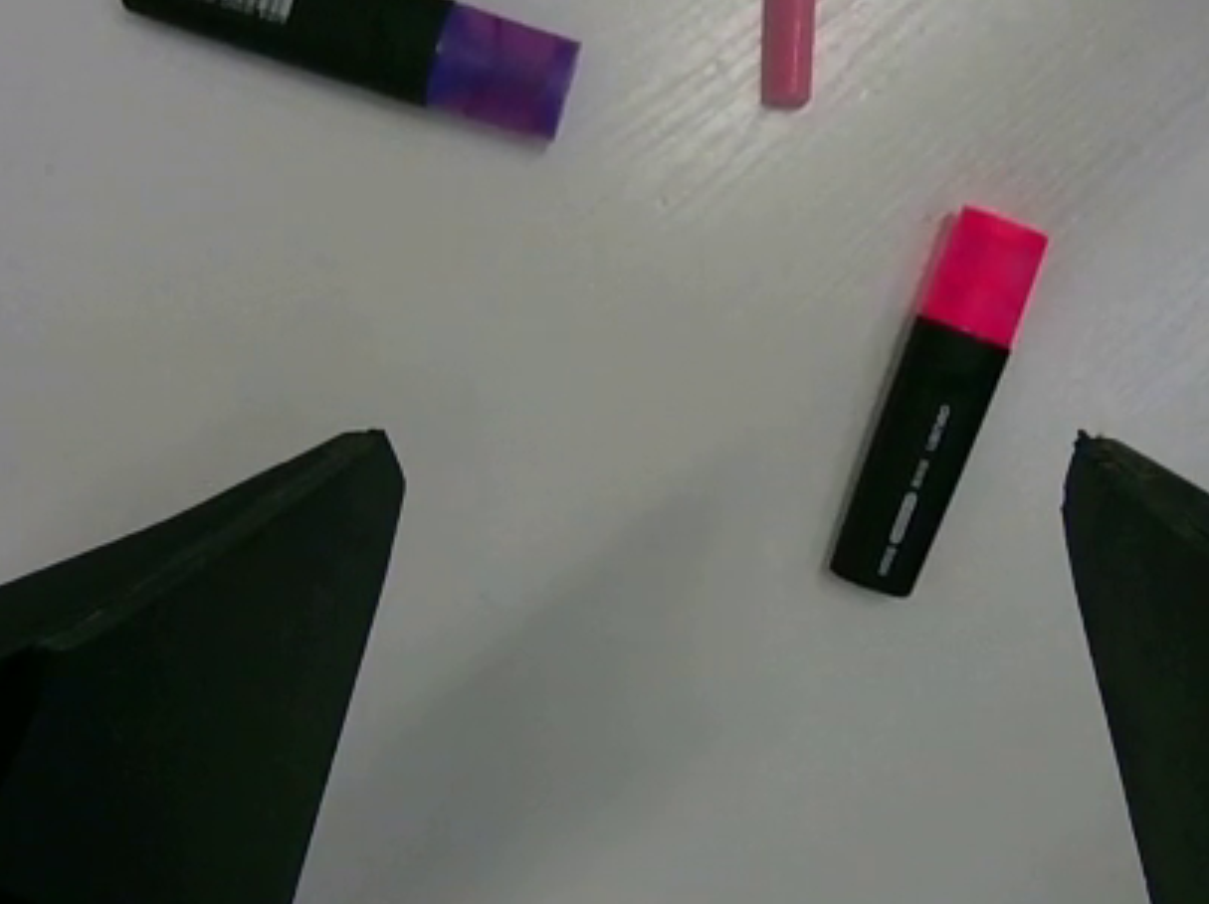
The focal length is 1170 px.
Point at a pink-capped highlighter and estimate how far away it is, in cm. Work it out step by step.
Pixel: (989, 258)
Edges: (869, 585), (1004, 218)
Span in pixels = √((1004 − 869)² + (585 − 218)²) = 391 px
Actual span ≈ 10.3 cm
Depth = focal length × actual span / span in pixels = 1170 × 10.3 / 391 = 30.8 cm
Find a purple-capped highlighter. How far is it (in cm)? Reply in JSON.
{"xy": [374, 34], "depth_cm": 27.4}
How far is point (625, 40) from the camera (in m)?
0.301
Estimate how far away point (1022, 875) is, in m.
0.332
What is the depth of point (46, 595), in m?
0.092
